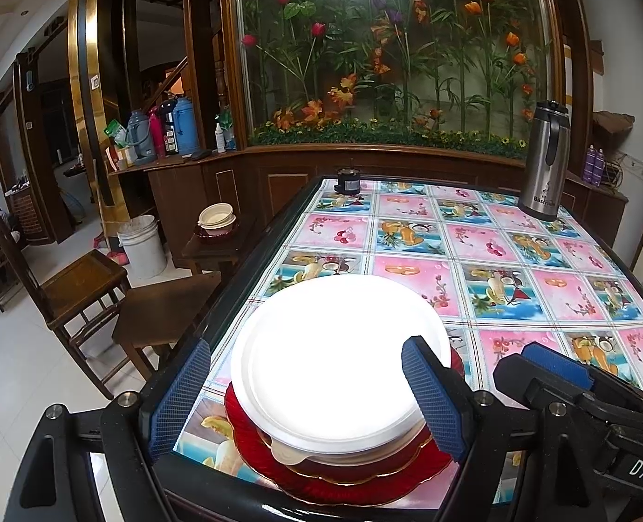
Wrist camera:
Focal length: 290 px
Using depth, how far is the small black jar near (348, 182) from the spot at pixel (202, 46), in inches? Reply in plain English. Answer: Best guess: 54.5 inches.
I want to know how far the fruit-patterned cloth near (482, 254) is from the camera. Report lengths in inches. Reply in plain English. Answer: I'd say 17.9 inches.
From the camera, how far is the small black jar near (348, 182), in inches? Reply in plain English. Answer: Close to 27.4 inches.
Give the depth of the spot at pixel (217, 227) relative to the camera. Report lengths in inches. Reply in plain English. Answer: Approximately 42.4 inches.
